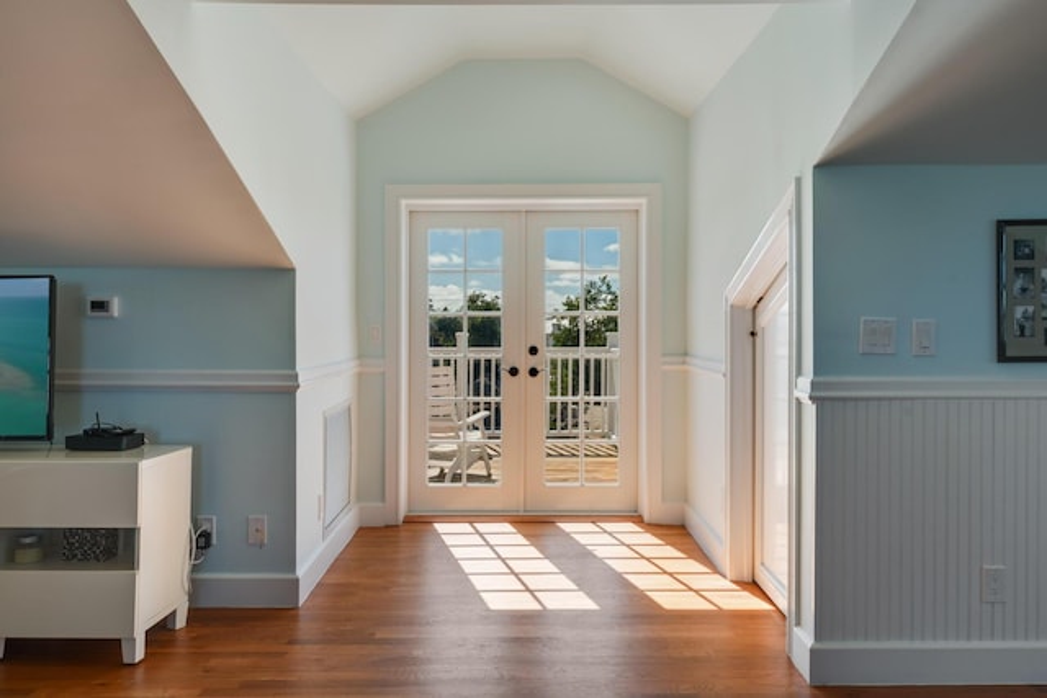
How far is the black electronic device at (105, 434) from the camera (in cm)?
259.8
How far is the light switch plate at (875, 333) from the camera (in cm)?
229.9
